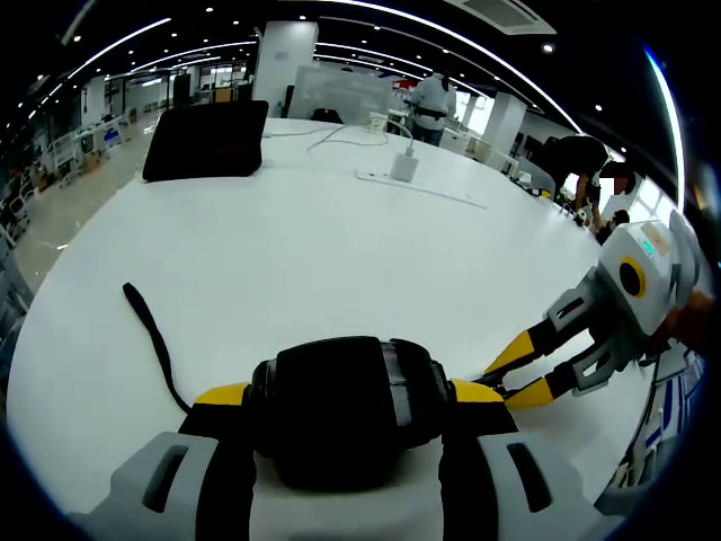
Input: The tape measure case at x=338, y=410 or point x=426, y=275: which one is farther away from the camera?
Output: Point x=426, y=275
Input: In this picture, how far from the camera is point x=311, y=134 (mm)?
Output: Around 615 mm
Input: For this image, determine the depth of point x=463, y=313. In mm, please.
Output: Around 222 mm
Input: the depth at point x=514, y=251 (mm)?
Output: Around 354 mm
